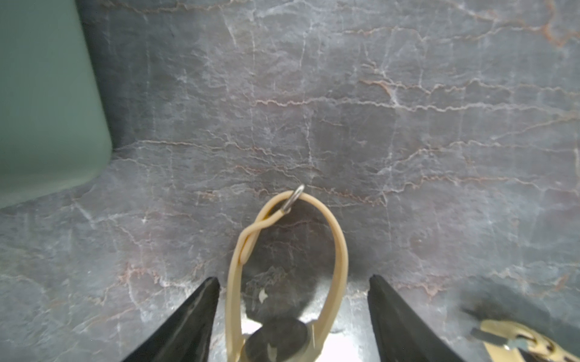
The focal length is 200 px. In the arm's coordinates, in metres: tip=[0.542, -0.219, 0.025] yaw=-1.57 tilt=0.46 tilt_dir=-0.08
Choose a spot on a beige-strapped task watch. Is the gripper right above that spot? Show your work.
Beige-strapped task watch: at (343, 260)
Going straight down, the gripper lands at: (292, 279)
Offset right in the picture ≈ 0.026 m
Offset up in the picture ≈ 0.011 m
Picture right, in the arm's axes = (cos(yaw), sin(yaw)) = (cos(-1.57), sin(-1.57)) = (0.001, -1.000)
Picture up, in the arm's axes = (-sin(yaw), cos(yaw)) = (1.000, 0.001)
Move = offset right × picture right + offset up × picture up = 0.026 × (0.001, -1.000) + 0.011 × (1.000, 0.001) = (0.011, -0.026) m
New position = tip + move = (0.542, -0.219) + (0.011, -0.026) = (0.553, -0.245) m
Length of the move = √(0.011² + (-0.026)²) = 0.028 m
Lined up (within 0.02 m)? 0.028 ≥ 0.02, so no
